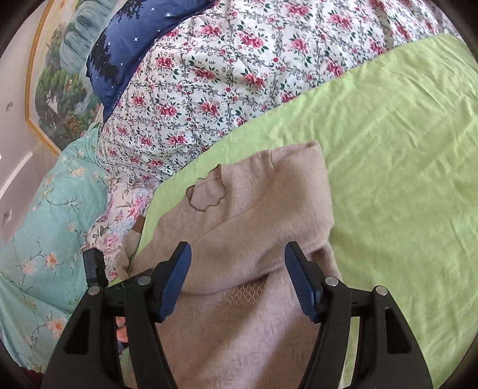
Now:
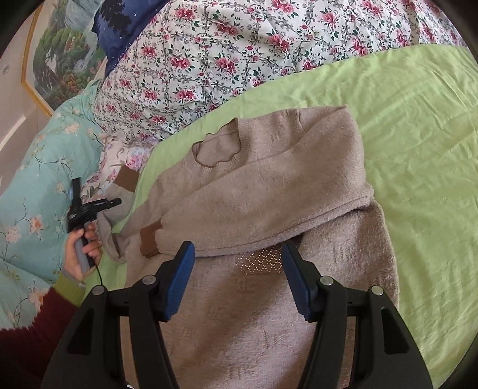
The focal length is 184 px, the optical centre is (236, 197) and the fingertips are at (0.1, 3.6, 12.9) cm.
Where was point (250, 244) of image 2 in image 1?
[232, 281]
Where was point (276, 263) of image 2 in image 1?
[250, 298]
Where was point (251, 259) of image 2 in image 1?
[233, 294]
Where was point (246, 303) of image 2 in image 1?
[228, 330]
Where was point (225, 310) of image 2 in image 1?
[213, 335]
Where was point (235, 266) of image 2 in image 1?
[220, 300]
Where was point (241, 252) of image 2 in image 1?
[226, 288]
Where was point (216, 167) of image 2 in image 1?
[207, 211]
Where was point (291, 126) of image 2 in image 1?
[265, 168]
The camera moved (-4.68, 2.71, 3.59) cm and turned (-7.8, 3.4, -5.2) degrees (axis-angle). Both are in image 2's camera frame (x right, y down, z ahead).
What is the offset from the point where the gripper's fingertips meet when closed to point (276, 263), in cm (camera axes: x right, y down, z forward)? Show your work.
In image 1: (250, 298)
Lens distortion: large, but it has little effect on this depth
Without the rotation = (250, 298) rotated by (7.8, -3.4, 5.2) degrees = (231, 268)
Parallax in x = 231 - 276 = -45 px
Pixels from centre = 231 - 236 = -5 px
Depth = (focal length × move right - pixels from centre × move ahead) / parallax = (184 × (-4.68) - (-5) × 3.59) / (-45) = (-861.12 - (-17.95)) / (-45) = -843.17 / (-45) = 18.7 cm
Right of the camera ≈ 4.3 cm
Down from the camera ≈ 7.1 cm
From the fingertips = (right, down, depth) - fingertips = (4.3, 7.1, 18.7) - (0.1, 3.6, 12.9) = (4.2, 3.5, 5.8) cm
Would the fingertips close on that exact spot? no
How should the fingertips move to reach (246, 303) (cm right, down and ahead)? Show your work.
In image 1: (228, 330)
Lens distortion: too large to triangulate
Depth by eye ≈ 17.5 cm
Right of the camera ≈ 1.1 cm
Down from the camera ≈ 11.5 cm
From the fingertips = (right, down, depth) - fingertips = (1.1, 11.5, 17.5) - (0.1, 3.6, 12.9) = (1.0, 7.9, 4.6) cm
Would the fingertips close on that exact spot? no
